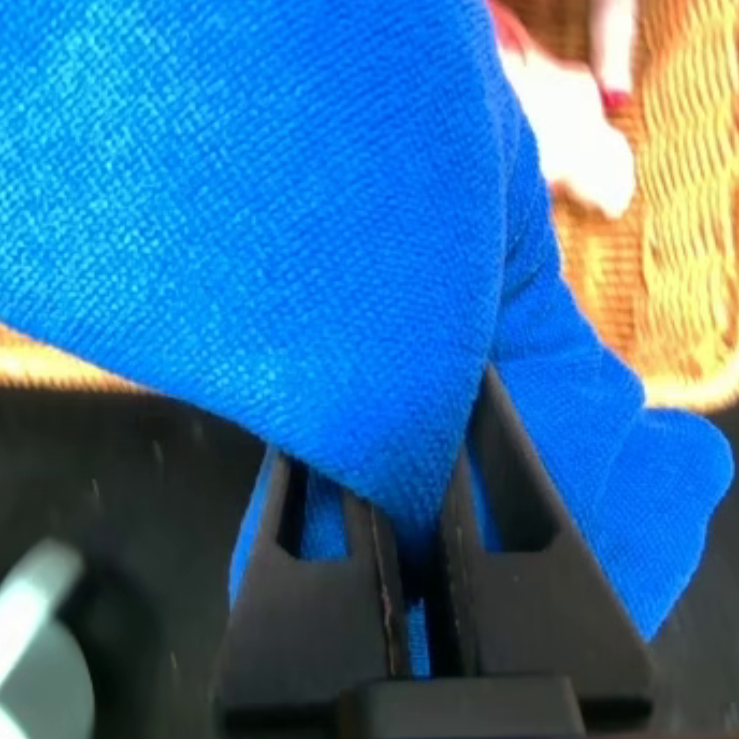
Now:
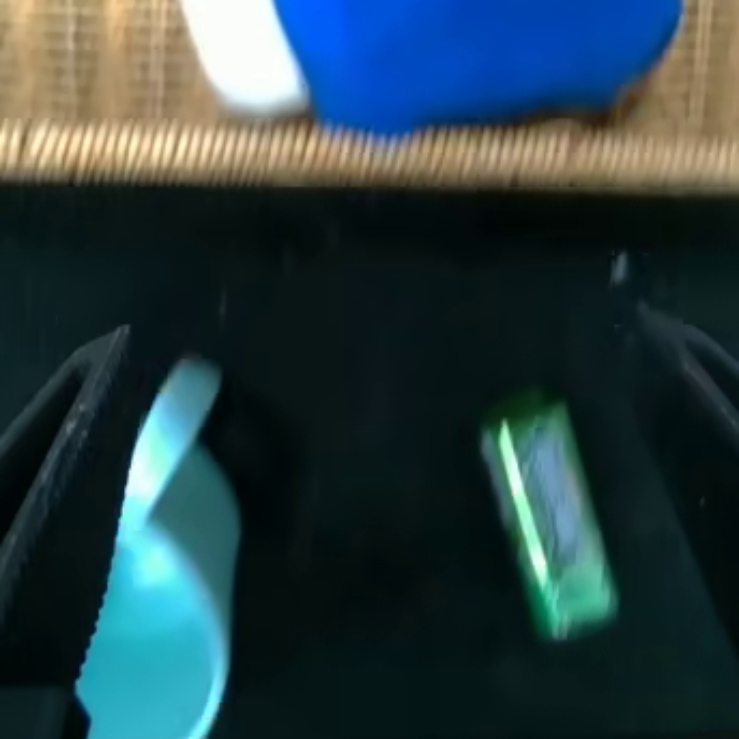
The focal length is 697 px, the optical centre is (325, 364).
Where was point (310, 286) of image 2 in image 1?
[177, 476]
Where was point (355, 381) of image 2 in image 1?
[215, 562]
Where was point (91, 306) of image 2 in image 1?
out of view
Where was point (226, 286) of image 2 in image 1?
[101, 474]
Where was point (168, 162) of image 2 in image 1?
[49, 374]
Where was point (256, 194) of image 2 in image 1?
[133, 395]
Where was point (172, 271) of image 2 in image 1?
[52, 460]
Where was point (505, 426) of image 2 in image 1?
hidden
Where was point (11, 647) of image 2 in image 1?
on the gripper
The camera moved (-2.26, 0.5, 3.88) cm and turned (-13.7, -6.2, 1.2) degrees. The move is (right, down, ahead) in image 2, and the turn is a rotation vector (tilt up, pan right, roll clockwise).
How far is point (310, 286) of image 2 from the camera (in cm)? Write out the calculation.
Same point in image 1: (177, 476)
Lens distortion: small
With the camera's turn undone = (177, 476) rotated by (13.7, 6.2, -1.2) degrees = (256, 310)
Disparity in x = 256 - 310 = -54 px
Pixels from centre = 256 - 325 = -69 px
Depth = (focal length * move right - pixels from centre * move ahead) / disparity = (697 * (-2.26) - (-69) * 3.88) / (-54) = (-1575.22 - (-267.72)) / (-54) = -1307.5 / (-54) = 24.2 cm
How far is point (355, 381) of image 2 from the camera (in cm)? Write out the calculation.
Same point in image 1: (215, 562)
Lens distortion: small
With the camera's turn undone = (215, 562) rotated by (13.7, 6.2, -1.2) degrees = (297, 390)
Disparity in x = 297 - 355 = -58 px
Pixels from centre = 297 - 325 = -28 px
Depth = (focal length * move right - pixels from centre * move ahead) / disparity = (697 * (-2.26) - (-28) * 3.88) / (-58) = (-1575.22 - (-108.64)) / (-58) = -1466.58 / (-58) = 25.3 cm
